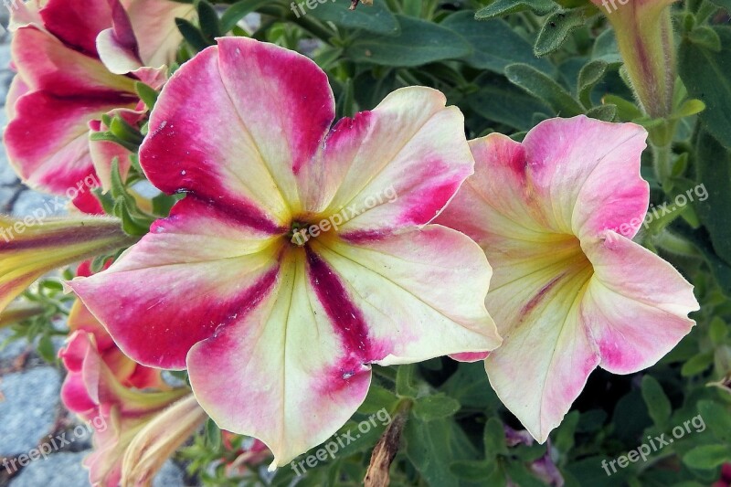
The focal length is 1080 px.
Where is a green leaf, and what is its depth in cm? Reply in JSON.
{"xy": [409, 45], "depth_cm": 27.9}
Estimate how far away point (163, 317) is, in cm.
18.9
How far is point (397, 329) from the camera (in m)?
0.190
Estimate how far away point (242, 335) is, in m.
0.194
